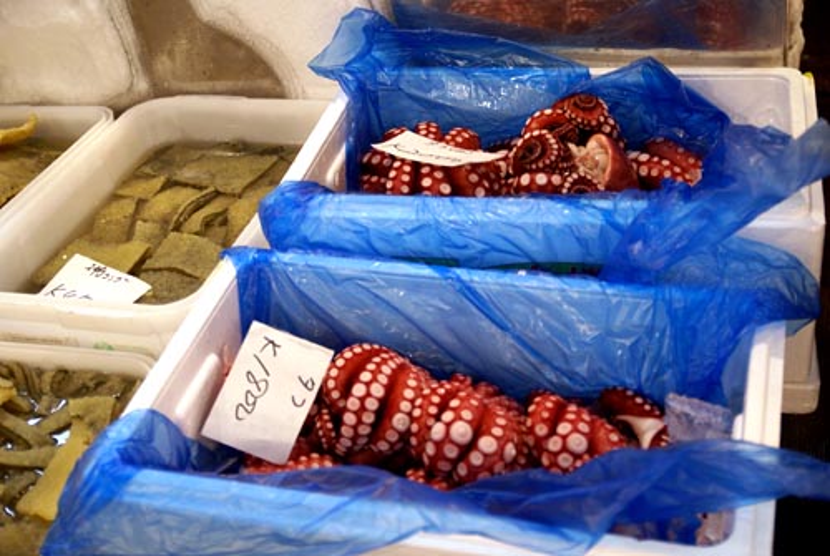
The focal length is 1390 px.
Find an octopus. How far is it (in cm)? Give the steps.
Position in the image: (455, 425)
Opposite edges: (246, 455), (668, 435)
Apparent span = √((668 − 246)² + (455 − 435)²) = 422 px
Actual span ≈ 34.6 cm
Depth = focal length × actual span / apparent span = 1390 × 34.6 / 422 = 114.0 cm
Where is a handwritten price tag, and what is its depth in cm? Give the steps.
Position in the image: (268, 394)
Opposite edges: (238, 448), (297, 337)
Apparent span = √((297 − 238)² + (448 − 337)²) = 126 px
Actual span ≈ 10.6 cm
Depth = focal length × actual span / apparent span = 1390 × 10.6 / 126 = 116.9 cm
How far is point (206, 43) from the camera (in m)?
1.62
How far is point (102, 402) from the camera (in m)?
1.32
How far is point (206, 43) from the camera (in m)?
1.62
